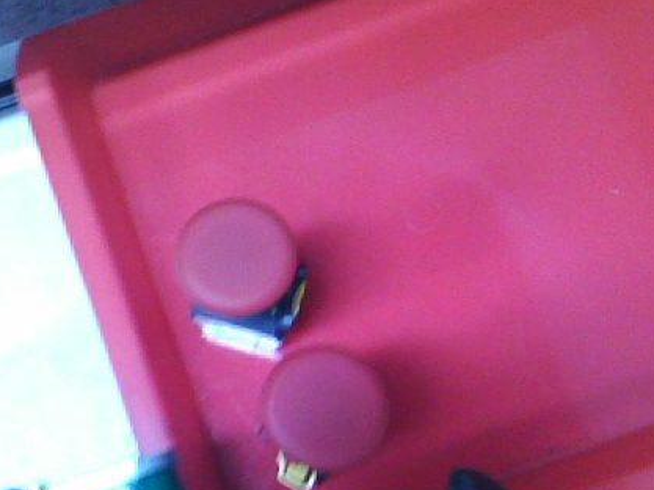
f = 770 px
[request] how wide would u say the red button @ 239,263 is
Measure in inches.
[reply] I'd say 1.4 in.
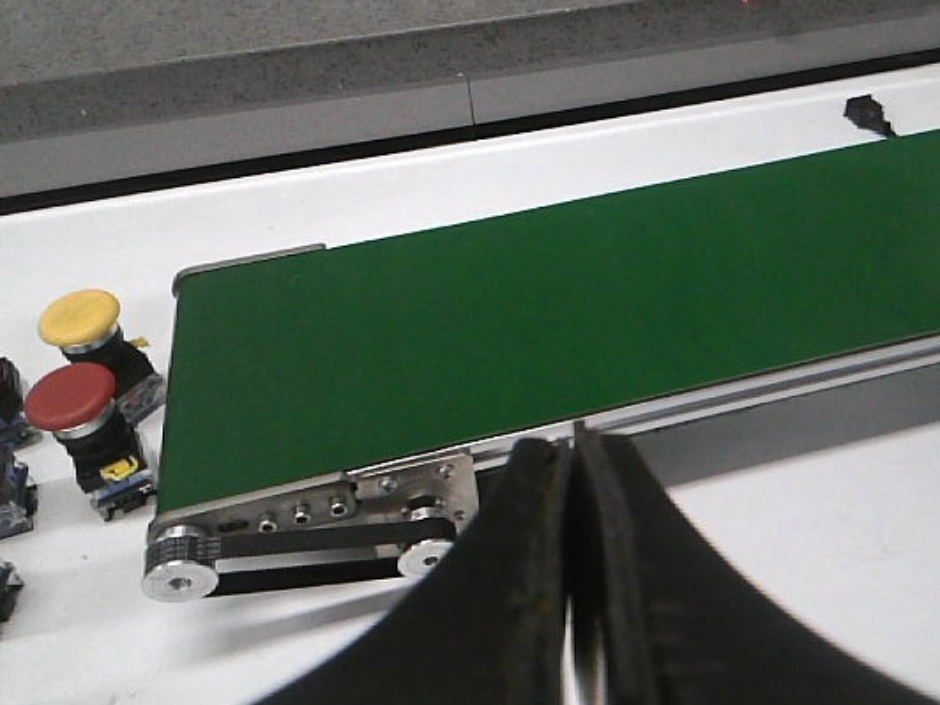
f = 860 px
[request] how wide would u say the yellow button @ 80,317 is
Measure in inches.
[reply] I'd say 1.5 in.
